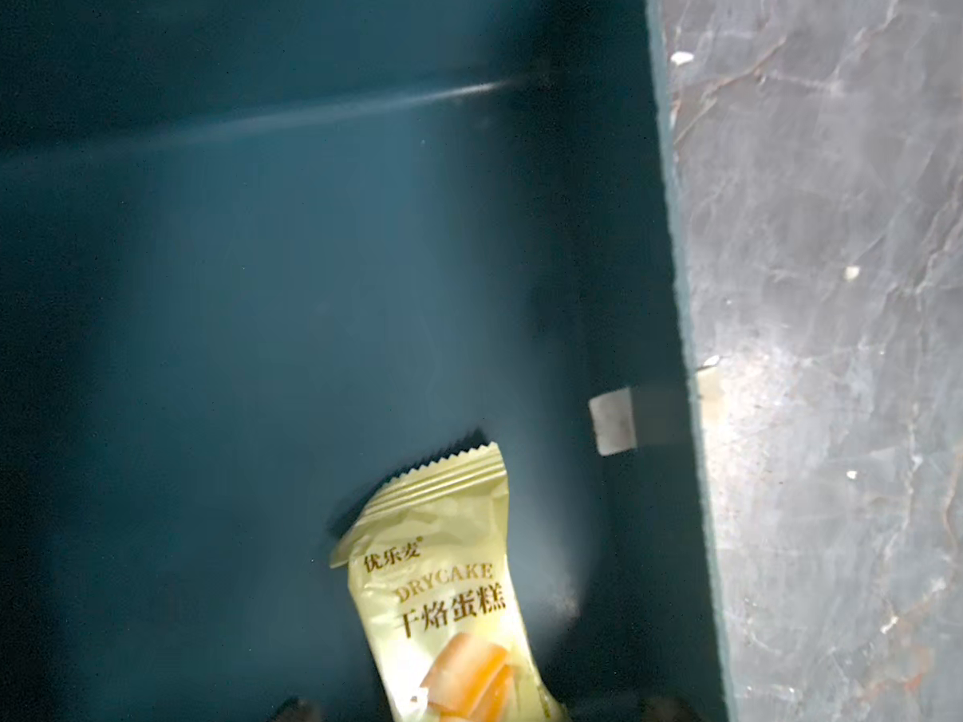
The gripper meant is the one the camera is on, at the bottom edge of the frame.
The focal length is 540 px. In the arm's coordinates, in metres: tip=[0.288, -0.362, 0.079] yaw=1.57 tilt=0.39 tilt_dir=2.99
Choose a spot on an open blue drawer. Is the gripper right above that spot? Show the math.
Open blue drawer: at (137, 306)
Where the gripper would land: (470, 591)
Error right in the image ≈ -0.091 m
Error up in the image ≈ 0.075 m
Image right, in the arm's axes = (cos(yaw), sin(yaw)) = (cos(1.57), sin(1.57)) = (0.001, 1.000)
Image up, in the arm's axes = (-sin(yaw), cos(yaw)) = (-1.000, 0.001)
Move = error right × image right + error up × image up = -0.091 × (0.001, 1.000) + 0.075 × (-1.000, 0.001) = (-0.075, -0.091) m
Goal = tip + move = (0.288, -0.362) + (-0.075, -0.091) = (0.213, -0.453) m
Length of the move = √((-0.075)² + (-0.091)²) = 0.118 m
Lined up (within 0.02 m)? 0.118 ≥ 0.02, so no
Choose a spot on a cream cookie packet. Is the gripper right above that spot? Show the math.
Cream cookie packet: at (451, 620)
Where the gripper would land: (470, 591)
Error right in the image ≈ -0.006 m
Error up in the image ≈ -0.008 m
Image right, in the arm's axes = (cos(yaw), sin(yaw)) = (cos(1.57), sin(1.57)) = (0.001, 1.000)
Image up, in the arm's axes = (-sin(yaw), cos(yaw)) = (-1.000, 0.001)
Move = error right × image right + error up × image up = -0.006 × (0.001, 1.000) + (-0.008) × (-1.000, 0.001) = (0.008, -0.006) m
Goal = tip + move = (0.288, -0.362) + (0.008, -0.006) = (0.296, -0.368) m
Length of the move = √(0.008² + (-0.006)²) = 0.010 m
Lined up (within 0.02 m)? 0.010 < 0.02, so yes
